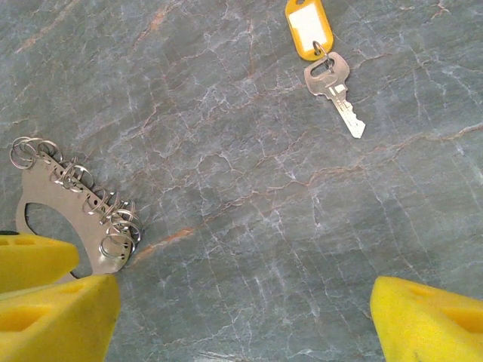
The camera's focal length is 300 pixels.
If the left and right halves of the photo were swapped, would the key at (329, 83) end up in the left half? Yes.
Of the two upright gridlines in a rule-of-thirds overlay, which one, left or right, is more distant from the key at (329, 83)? Left.
